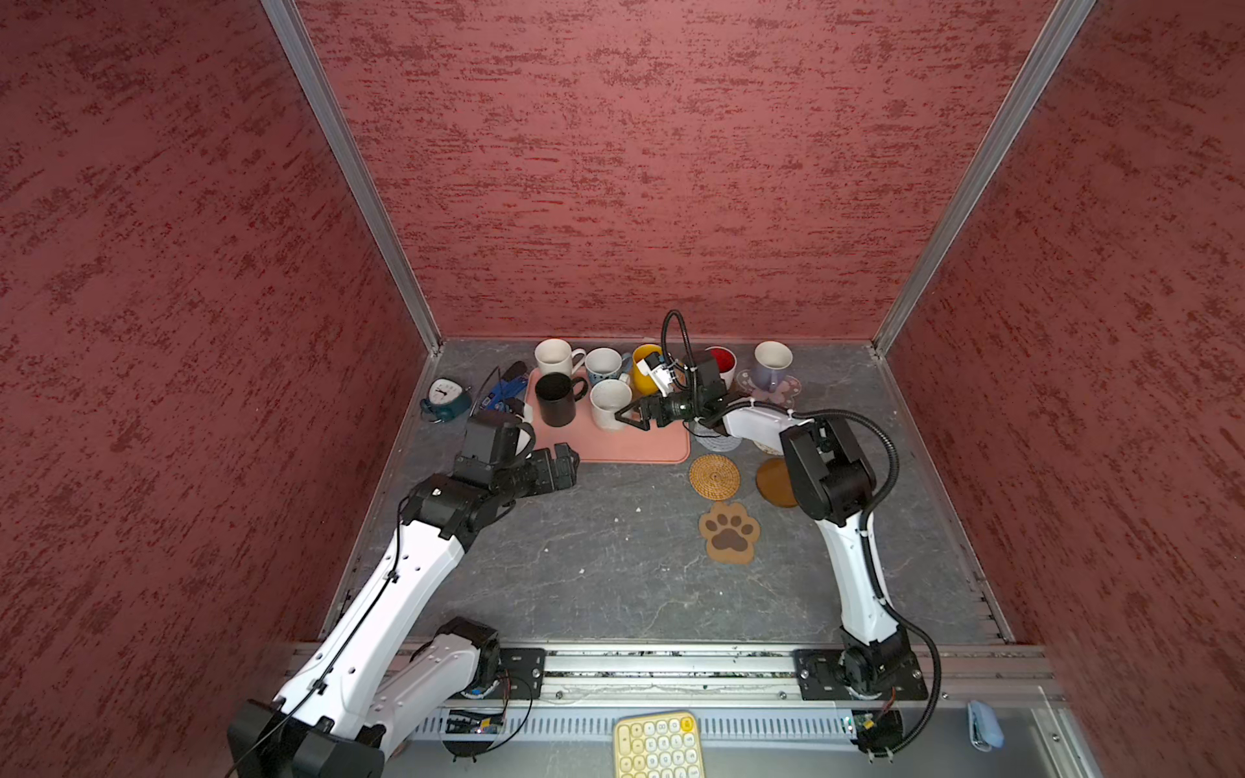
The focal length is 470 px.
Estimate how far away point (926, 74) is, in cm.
78.6
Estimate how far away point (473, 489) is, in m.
0.536
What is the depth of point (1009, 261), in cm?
85.5
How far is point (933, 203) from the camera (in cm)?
96.8
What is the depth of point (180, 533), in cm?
58.2
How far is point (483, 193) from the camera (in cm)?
95.3
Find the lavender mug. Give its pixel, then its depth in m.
(771, 361), 1.133 m
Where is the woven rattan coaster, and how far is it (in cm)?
(714, 477), 98.4 cm
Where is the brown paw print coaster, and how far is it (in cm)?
(730, 534), 91.2 cm
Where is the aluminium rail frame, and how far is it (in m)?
(543, 699), 0.745 m
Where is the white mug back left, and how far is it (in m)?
(553, 354), 1.114 m
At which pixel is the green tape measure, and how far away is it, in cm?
(447, 399), 106.3 cm
